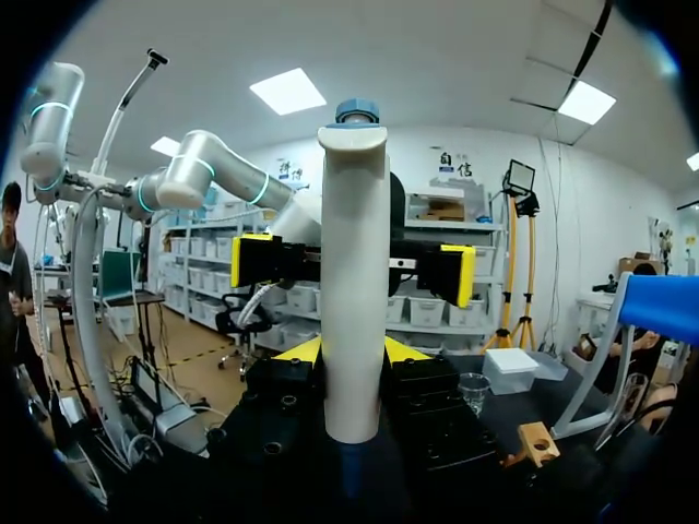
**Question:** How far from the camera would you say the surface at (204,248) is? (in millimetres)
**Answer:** 2569 mm

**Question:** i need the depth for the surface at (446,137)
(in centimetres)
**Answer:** 221.9 cm

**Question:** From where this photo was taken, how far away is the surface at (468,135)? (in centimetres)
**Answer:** 214.5 cm

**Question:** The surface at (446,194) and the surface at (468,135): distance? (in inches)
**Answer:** 41.7 in

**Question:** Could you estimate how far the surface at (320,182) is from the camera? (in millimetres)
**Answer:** 2614 mm

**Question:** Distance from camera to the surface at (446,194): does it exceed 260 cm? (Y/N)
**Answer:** N

